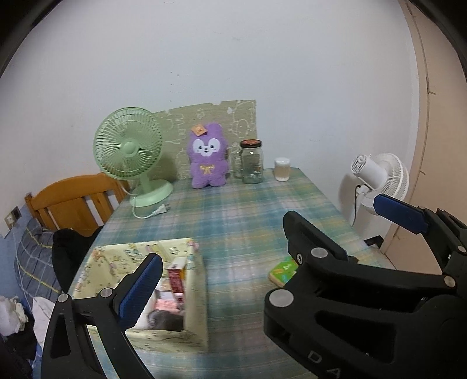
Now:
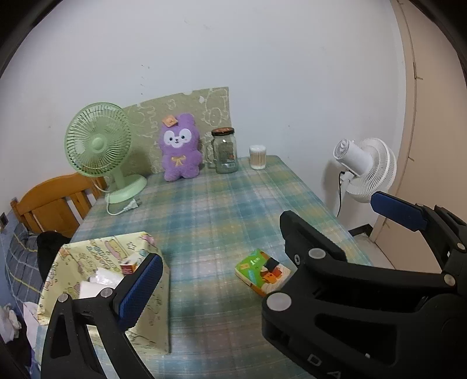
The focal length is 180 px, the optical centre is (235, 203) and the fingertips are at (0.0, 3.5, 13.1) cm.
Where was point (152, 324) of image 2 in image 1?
[200, 323]
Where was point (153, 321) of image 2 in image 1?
[201, 321]
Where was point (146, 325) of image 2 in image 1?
[196, 324]
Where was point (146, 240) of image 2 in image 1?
[192, 246]
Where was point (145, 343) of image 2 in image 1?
[197, 341]
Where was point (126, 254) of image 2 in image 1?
[167, 258]
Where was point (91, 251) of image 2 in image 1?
[128, 254]
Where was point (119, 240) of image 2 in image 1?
[162, 245]
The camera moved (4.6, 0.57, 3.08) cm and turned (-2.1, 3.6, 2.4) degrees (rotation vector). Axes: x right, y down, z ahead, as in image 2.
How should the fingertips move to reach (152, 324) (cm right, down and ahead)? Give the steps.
Same point in image 1: (200, 323)
Lens distortion: too large to triangulate
Depth by eye ~ 15.6 cm
Right of the camera ~ -9.5 cm
Down from the camera ~ 13.8 cm
Offset = (right, down, depth) - fingertips = (-9.5, 13.8, 15.6) - (0.0, 3.5, 13.1) = (-9.5, 10.3, 2.5) cm
Between the fingers? no
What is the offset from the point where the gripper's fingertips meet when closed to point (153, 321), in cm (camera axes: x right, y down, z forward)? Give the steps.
Same point in image 1: (201, 321)
Lens distortion: too large to triangulate
Depth by eye ~ 16.1 cm
Right of the camera ~ -9.5 cm
Down from the camera ~ 13.7 cm
Offset = (right, down, depth) - fingertips = (-9.5, 13.7, 16.1) - (0.0, 3.5, 13.1) = (-9.5, 10.2, 3.0) cm
Between the fingers? no
